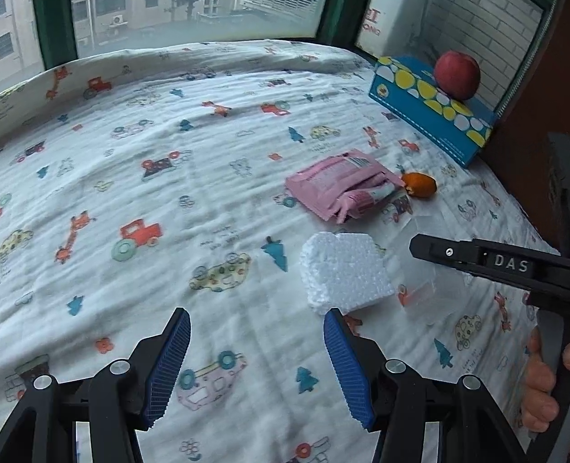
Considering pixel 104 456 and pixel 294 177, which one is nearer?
pixel 104 456

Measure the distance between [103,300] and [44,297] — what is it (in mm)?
57

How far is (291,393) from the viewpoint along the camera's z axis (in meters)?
0.162

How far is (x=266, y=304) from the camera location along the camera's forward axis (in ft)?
0.643

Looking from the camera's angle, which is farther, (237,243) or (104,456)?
(237,243)

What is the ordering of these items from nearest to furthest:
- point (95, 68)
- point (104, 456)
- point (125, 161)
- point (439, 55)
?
point (104, 456)
point (125, 161)
point (95, 68)
point (439, 55)

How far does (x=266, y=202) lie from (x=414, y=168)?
22.1 centimetres

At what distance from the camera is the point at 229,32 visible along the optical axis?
44.5 centimetres

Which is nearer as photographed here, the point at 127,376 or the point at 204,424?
the point at 127,376

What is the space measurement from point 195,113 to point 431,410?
357 mm

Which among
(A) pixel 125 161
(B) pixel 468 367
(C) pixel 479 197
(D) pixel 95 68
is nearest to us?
(B) pixel 468 367

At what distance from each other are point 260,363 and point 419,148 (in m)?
0.374

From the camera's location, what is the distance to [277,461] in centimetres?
13.0

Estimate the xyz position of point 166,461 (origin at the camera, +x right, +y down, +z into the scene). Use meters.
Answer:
(-0.069, 0.142, 0.116)

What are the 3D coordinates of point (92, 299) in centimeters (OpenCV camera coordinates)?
(-14.0, 4.9, 16.3)

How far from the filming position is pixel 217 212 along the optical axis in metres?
0.233

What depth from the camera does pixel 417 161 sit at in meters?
0.356

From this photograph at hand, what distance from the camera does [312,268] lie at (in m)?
0.194

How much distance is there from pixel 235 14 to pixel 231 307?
1.764 feet

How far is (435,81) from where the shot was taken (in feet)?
1.201

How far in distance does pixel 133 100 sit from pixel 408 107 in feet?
1.413

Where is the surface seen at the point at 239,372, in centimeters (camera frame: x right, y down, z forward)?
(-2.8, 9.2, 16.3)

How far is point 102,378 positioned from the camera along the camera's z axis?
0.191 ft
